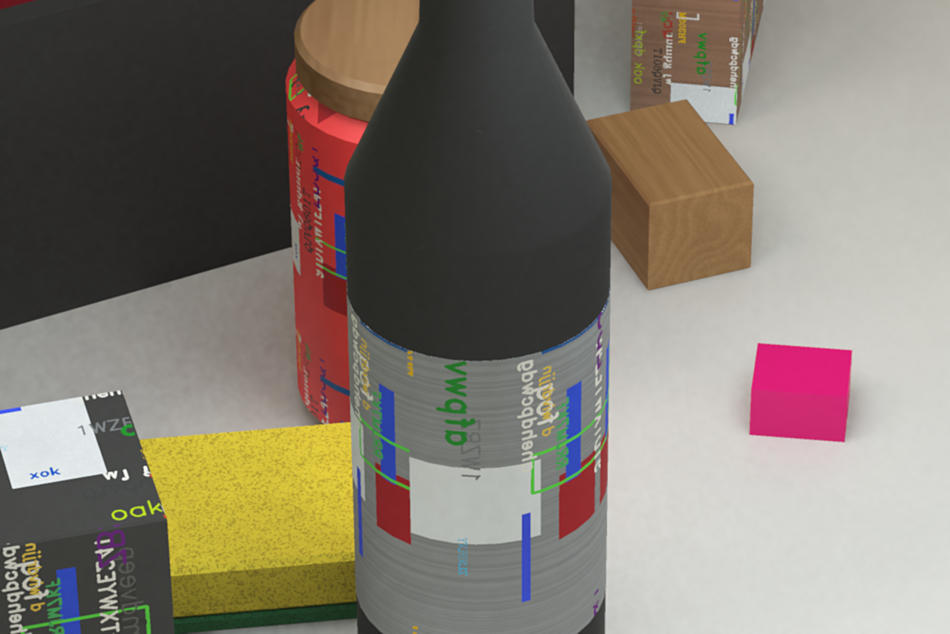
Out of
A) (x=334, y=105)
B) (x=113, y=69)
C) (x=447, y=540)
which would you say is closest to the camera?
(x=447, y=540)

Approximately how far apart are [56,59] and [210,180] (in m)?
0.084

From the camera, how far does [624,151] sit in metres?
1.448

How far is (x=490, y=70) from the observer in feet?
3.681

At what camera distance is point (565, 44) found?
4.842 ft

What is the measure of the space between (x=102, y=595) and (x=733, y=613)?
0.718ft

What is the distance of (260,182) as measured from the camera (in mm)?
1445

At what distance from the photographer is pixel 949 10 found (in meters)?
1.598

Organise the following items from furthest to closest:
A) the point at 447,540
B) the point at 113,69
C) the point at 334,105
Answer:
the point at 113,69 > the point at 334,105 > the point at 447,540

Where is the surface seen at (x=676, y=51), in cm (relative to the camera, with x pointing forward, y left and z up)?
(151.6, -7.4, 9.8)

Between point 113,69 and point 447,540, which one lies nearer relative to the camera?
point 447,540

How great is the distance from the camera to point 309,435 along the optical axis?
1331 mm

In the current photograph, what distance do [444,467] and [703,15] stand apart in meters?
0.374

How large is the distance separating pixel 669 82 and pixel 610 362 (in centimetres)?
15.7

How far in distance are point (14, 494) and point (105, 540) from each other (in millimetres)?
32

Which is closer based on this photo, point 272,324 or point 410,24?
point 410,24

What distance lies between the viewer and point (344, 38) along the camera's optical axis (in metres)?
1.307

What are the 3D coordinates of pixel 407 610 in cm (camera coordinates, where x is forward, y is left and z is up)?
(121.3, 2.0, -8.7)

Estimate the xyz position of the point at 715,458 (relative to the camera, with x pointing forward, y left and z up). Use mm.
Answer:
(1363, -80, -47)

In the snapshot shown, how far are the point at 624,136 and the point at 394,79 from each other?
12.72 inches

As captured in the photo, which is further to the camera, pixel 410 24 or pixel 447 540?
pixel 410 24

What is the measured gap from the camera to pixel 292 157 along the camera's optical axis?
1327 mm

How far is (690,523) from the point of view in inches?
52.56
